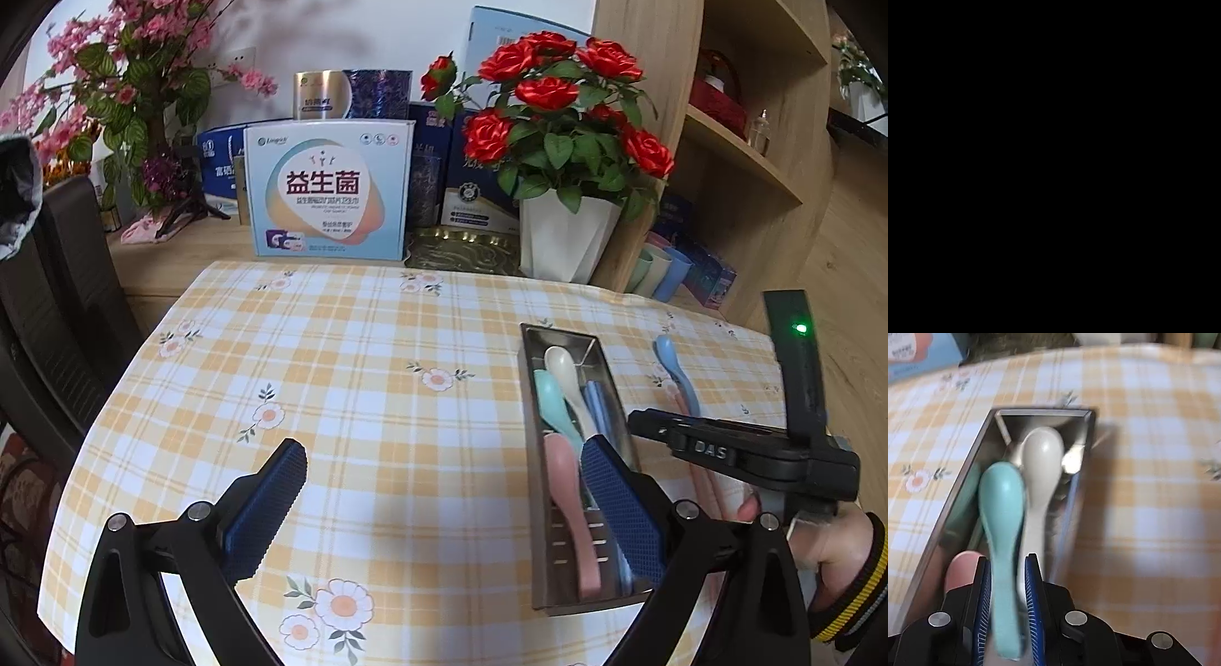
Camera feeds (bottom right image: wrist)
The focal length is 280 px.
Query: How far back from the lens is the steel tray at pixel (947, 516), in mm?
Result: 183
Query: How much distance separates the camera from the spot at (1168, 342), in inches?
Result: 12.4
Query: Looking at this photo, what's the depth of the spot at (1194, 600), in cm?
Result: 16.6
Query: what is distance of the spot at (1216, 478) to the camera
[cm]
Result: 21.3
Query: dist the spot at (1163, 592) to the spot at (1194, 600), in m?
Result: 0.025
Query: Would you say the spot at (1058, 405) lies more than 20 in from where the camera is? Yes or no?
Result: No
